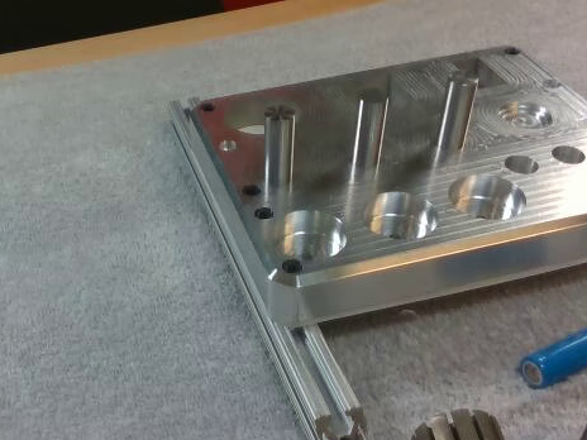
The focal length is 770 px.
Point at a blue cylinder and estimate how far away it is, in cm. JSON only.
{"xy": [557, 358], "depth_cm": 38.3}
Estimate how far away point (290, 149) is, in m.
0.418
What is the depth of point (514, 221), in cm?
39.8
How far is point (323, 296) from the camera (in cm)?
38.5
